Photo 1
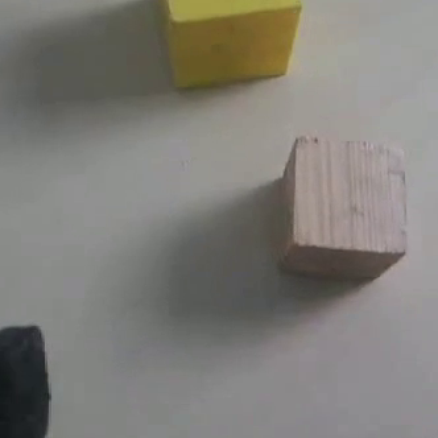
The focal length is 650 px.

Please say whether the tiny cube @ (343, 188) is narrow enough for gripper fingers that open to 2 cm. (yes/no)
no

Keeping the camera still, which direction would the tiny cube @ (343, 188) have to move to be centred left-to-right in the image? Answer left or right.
left

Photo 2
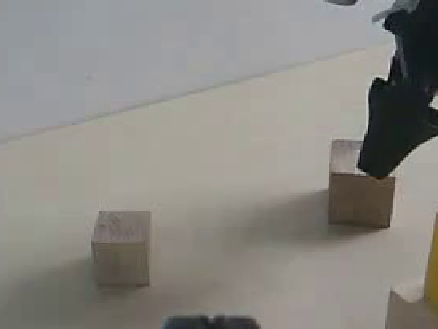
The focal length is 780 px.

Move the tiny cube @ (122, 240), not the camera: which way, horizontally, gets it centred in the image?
right

